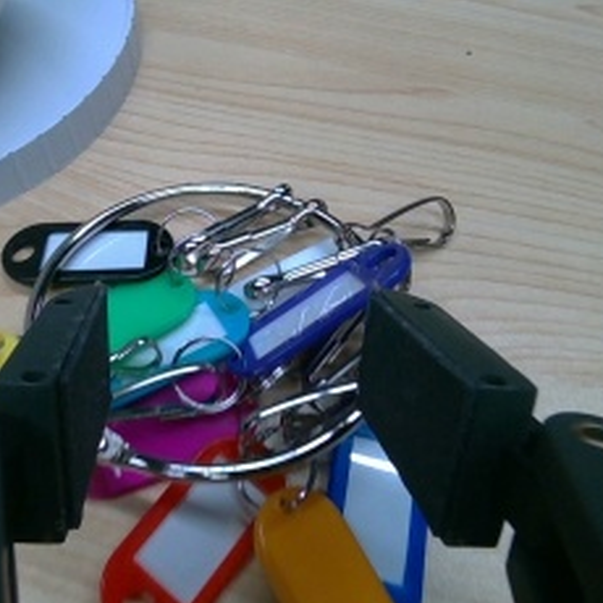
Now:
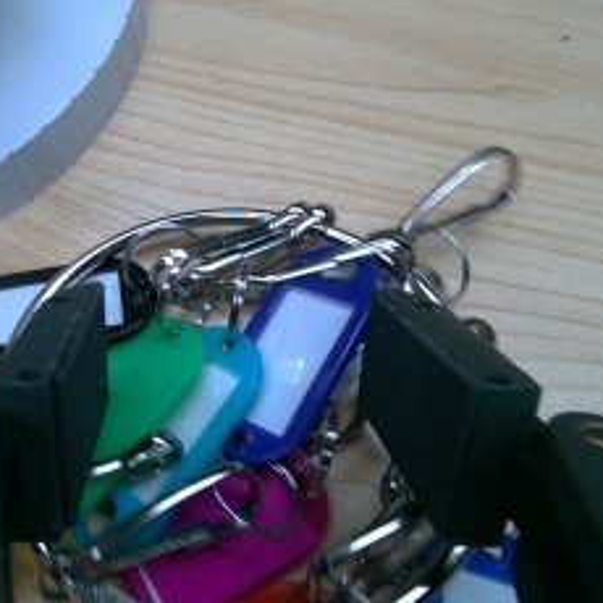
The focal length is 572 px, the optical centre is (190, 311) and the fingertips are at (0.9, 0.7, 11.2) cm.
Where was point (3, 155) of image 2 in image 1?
[33, 136]
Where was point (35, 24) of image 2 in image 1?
[55, 45]
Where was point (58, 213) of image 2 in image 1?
[75, 184]
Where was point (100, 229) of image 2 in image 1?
[109, 196]
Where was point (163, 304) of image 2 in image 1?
[174, 261]
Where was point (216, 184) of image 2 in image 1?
[196, 161]
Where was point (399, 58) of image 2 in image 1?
[339, 69]
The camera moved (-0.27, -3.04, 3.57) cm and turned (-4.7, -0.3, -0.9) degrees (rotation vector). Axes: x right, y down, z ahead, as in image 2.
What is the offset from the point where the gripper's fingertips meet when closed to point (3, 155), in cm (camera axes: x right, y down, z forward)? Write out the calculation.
Same point in image 1: (33, 136)
Lens distortion: small
Without the rotation = (33, 136) rotated by (4.7, 0.3, 0.9) degrees = (35, 81)
Shift in y = 81 - 155 = -74 px
Pixels from centre = 81 - 311 = -230 px
Depth = (focal length × move down - pixels from centre × move ahead) / shift = (572 × (-3.04) - (-230) × 3.57) / (-74) = (-1738.88 - (-821.1)) / (-74) = -917.78 / (-74) = 12.4 cm
Right of the camera = (x - centre x) × depth / focal length = (3 - 190) × 12.4 / 572 = -4.1 cm
Down from the camera = (y - centre y) × depth / focal length = (155 - 311) × 12.4 / 572 = -3.4 cm
Offset = (right, down, depth) - fingertips = (-4.1, -3.4, 12.4) - (0.9, 0.7, 11.2) = (-5.0, -4.1, 1.2) cm
Is that point where the fingertips would close? no
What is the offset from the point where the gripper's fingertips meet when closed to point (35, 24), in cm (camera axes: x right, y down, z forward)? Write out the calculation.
Same point in image 1: (55, 45)
Lens distortion: small
Without the rotation = (55, 45) rotated by (4.7, 0.3, 0.9) degrees = (57, -16)
Shift in y = -16 - 24 = -40 px
Pixels from centre = -16 - 311 = -327 px
Depth = (focal length × move down - pixels from centre × move ahead) / shift = (572 × (-3.04) - (-327) × 3.57) / (-40) = (-1738.88 - (-1167.39)) / (-40) = -571.49 / (-40) = 14.3 cm
Right of the camera = (x - centre x) × depth / focal length = (35 - 190) × 14.3 / 572 = -3.9 cm
Down from the camera = (y - centre y) × depth / focal length = (24 - 311) × 14.3 / 572 = -7.2 cm
Offset = (right, down, depth) - fingertips = (-3.9, -7.2, 14.3) - (0.9, 0.7, 11.2) = (-4.8, -7.9, 3.1) cm
Is that point where the fingertips would close? no
